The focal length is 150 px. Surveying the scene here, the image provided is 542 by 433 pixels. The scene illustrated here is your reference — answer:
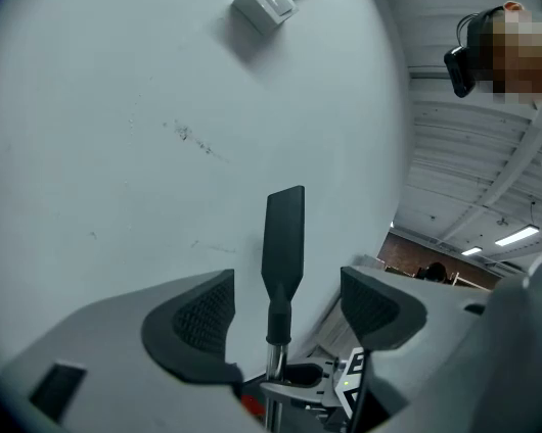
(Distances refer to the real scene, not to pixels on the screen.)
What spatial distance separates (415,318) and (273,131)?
1.012 ft

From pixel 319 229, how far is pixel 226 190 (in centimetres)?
34.5

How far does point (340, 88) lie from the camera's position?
0.314 m

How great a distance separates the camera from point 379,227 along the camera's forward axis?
3.693 feet

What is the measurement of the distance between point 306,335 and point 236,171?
112.9 centimetres

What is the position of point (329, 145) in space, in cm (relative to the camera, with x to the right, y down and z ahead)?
(16.0, -19.6, 37.7)

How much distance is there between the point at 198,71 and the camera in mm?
156

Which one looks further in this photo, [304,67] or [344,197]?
[344,197]

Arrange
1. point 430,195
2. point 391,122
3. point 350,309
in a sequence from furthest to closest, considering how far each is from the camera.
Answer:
1. point 430,195
2. point 391,122
3. point 350,309

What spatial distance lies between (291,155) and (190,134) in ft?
0.667

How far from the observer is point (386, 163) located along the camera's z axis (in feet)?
2.457

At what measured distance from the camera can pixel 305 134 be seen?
0.313 meters

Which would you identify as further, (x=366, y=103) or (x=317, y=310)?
(x=317, y=310)

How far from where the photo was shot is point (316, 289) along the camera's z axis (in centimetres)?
68.7

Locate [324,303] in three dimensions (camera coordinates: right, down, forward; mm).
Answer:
(318, 553, 871)

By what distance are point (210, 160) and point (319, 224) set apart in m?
0.379

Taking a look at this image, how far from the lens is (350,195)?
1.833ft

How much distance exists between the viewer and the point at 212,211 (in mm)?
262

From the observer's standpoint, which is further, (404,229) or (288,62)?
(404,229)

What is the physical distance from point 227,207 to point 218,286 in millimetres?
212

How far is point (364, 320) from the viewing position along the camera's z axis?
6.3 centimetres

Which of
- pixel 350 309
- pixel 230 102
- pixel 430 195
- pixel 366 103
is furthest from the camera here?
pixel 430 195

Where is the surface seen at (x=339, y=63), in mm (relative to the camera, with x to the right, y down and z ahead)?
(175, -416, 275)
